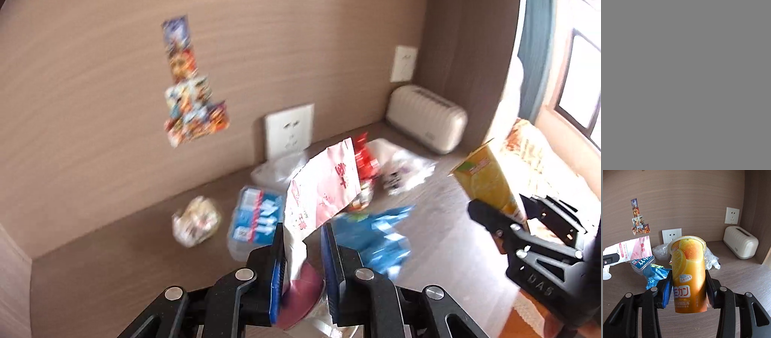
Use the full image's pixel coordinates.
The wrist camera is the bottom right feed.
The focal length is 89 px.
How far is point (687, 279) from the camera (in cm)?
8.7
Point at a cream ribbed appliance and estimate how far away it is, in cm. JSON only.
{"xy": [740, 241], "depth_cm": 31.0}
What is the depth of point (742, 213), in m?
0.38
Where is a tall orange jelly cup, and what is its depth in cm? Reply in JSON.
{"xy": [689, 266], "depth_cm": 9.4}
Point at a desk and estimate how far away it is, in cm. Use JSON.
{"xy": [739, 278], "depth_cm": 25.3}
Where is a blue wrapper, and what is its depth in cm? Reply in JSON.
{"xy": [654, 276], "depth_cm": 20.2}
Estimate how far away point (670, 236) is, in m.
0.38
